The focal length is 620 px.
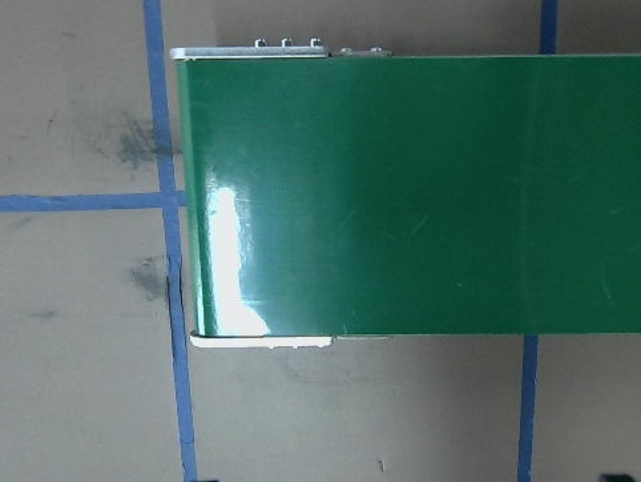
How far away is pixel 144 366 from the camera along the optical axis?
1.417 feet

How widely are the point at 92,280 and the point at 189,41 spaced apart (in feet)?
0.554

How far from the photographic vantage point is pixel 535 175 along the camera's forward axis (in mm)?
330

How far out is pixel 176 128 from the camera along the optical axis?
0.402 meters

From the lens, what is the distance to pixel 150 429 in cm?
44.0

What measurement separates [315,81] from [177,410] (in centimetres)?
25.1

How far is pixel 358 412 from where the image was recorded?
42.9cm

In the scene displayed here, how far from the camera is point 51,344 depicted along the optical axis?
1.419ft

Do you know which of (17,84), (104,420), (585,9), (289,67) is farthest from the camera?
(104,420)

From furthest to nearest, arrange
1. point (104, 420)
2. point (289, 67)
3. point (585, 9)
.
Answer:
point (104, 420) → point (585, 9) → point (289, 67)

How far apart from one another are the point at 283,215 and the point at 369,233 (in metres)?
0.048

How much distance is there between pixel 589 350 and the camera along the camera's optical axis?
412 mm

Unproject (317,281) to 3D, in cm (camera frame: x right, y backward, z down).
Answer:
(-0.2, -34.5, 2.3)

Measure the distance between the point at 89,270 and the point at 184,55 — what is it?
0.173 m

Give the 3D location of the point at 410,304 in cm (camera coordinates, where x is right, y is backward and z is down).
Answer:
(5.1, -34.4, 3.6)

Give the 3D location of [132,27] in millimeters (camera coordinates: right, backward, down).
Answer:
(-115, -392, -131)

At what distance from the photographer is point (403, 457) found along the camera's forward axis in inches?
17.06

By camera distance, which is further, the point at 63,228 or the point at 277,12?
the point at 63,228

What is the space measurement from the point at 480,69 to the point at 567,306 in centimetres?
14.0

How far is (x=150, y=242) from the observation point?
1.364 ft

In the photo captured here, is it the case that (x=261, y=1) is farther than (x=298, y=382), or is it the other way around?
(x=298, y=382)

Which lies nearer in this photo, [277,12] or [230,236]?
[230,236]

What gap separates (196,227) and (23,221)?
0.483ft
